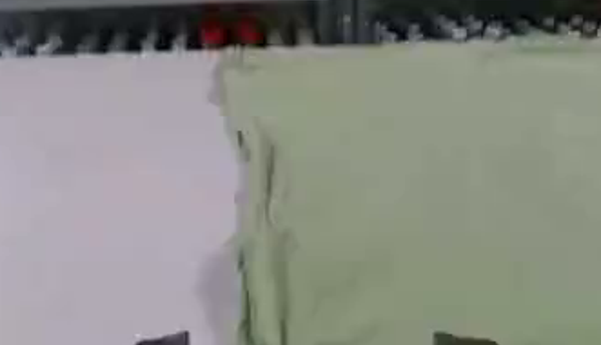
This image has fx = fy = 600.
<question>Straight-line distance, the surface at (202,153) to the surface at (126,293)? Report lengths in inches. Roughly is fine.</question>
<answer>6 in.</answer>
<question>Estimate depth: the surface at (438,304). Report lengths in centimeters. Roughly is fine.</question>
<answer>29 cm.</answer>
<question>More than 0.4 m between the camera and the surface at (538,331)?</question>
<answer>Nope.</answer>
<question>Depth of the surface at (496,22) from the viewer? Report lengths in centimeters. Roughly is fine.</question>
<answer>153 cm.</answer>
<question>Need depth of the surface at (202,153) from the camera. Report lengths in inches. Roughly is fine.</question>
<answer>17 in.</answer>
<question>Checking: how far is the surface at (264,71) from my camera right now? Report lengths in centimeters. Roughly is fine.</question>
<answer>57 cm.</answer>
